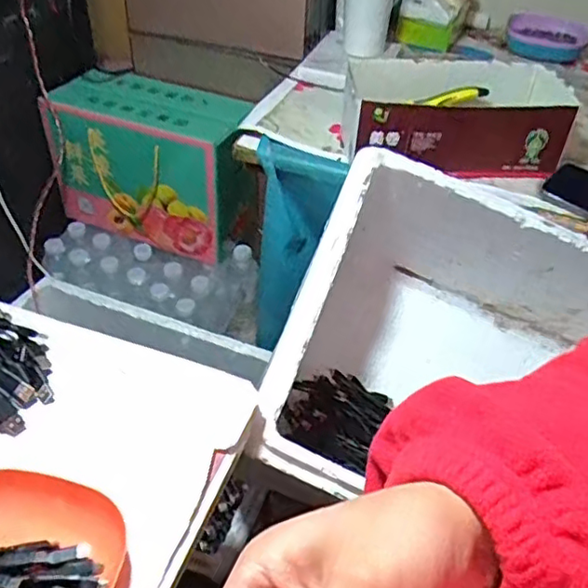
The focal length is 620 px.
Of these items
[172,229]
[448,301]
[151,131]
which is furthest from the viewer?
[172,229]

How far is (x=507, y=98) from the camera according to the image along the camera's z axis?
2.670 feet

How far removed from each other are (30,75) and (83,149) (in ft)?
0.44

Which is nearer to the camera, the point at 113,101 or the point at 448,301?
the point at 448,301

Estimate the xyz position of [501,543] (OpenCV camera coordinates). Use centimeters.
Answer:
(7.6, 9.2, 22.8)

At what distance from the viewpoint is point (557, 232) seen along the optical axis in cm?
63.8

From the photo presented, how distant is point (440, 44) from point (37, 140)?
68.7 cm

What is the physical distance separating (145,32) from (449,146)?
59.4 cm

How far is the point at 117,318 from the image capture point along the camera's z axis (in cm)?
98.7

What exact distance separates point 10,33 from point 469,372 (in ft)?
2.78

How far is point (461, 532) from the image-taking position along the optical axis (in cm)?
22.7

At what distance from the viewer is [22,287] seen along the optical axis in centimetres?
99.6

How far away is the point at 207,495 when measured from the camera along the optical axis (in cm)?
45.0

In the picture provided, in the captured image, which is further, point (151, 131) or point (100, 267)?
point (100, 267)

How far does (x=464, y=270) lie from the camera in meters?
0.76

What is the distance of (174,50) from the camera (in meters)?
1.01

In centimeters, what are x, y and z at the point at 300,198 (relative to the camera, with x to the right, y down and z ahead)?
(0.8, -12.5, 80.7)

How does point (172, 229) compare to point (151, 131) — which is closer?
point (151, 131)

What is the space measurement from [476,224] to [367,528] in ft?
1.67

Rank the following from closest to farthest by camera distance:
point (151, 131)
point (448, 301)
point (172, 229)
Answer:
1. point (448, 301)
2. point (151, 131)
3. point (172, 229)

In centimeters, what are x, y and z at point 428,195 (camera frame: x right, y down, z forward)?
(14.5, -10.6, 66.6)

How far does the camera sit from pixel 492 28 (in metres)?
1.12

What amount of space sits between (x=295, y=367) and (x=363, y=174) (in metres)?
0.22
